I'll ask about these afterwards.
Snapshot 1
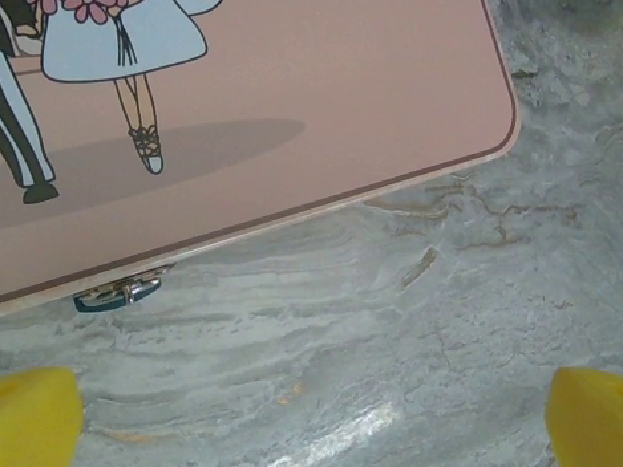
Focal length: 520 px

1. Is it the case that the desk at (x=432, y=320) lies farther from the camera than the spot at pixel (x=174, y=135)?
yes
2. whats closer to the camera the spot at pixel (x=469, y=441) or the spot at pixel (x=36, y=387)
The spot at pixel (x=36, y=387) is closer.
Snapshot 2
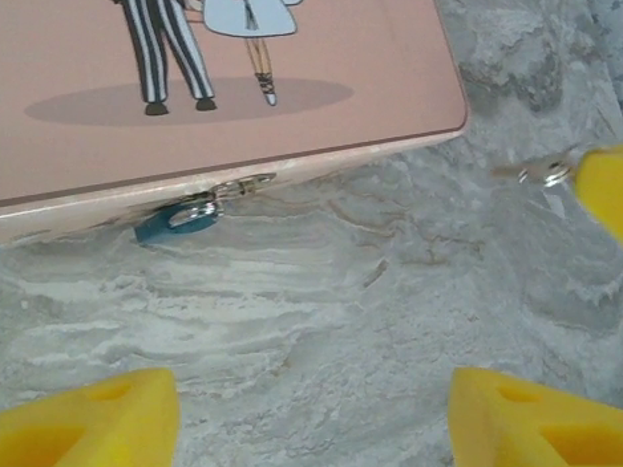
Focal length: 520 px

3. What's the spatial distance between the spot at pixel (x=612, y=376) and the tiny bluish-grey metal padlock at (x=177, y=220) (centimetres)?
My estimate is 43.3 cm.
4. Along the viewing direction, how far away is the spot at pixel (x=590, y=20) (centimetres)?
60.6 cm.
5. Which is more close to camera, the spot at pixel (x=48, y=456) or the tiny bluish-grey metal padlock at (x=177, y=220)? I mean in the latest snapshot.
The spot at pixel (x=48, y=456), by the look of it.
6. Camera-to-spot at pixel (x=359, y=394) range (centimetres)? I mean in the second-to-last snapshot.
Somewhere near 22.3 cm.
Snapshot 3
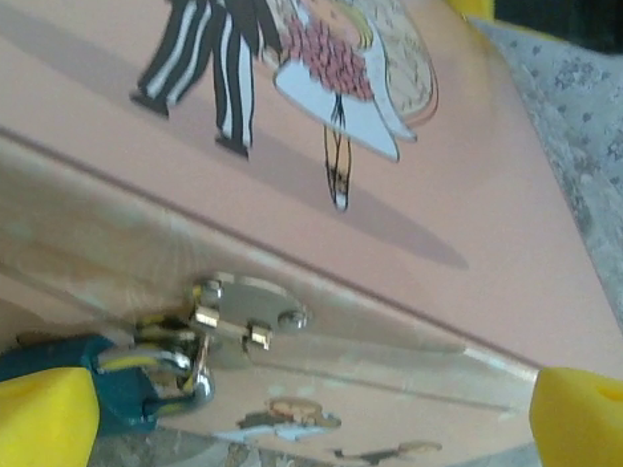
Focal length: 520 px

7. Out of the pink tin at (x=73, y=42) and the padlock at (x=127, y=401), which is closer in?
That would be the pink tin.
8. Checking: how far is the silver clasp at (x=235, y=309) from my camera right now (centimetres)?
8.8 cm from the camera.
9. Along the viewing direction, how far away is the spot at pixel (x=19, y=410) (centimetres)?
Somewhere near 7.4 cm.
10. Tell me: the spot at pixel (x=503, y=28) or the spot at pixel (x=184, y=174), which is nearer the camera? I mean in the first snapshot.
The spot at pixel (x=184, y=174) sits closer.
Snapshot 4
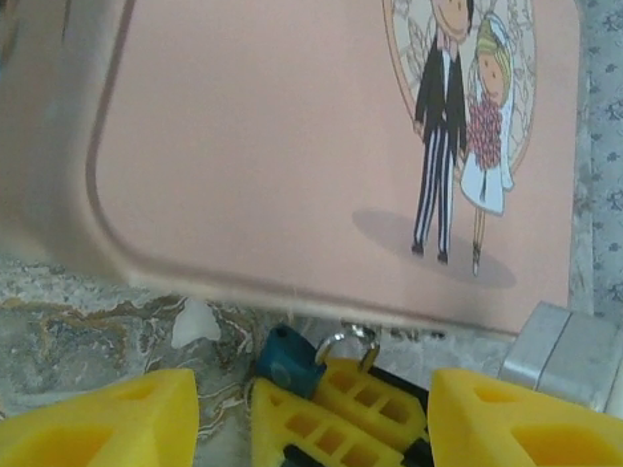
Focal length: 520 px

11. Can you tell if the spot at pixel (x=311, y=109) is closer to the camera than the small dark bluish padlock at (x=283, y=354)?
yes
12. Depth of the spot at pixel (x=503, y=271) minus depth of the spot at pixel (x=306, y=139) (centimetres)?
8.6 cm behind.
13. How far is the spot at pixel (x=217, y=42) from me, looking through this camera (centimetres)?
Approximately 8.7 cm.
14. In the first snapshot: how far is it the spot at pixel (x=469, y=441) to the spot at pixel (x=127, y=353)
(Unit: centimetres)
About 15.8 cm.
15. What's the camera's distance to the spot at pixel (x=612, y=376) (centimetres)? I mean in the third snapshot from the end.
Its depth is about 45.8 cm.
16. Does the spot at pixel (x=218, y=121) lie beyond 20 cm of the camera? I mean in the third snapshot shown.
no
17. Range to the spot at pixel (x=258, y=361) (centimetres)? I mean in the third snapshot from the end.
23.7 cm or so.
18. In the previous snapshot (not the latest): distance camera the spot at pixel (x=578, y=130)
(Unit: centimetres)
Around 67.8 cm.
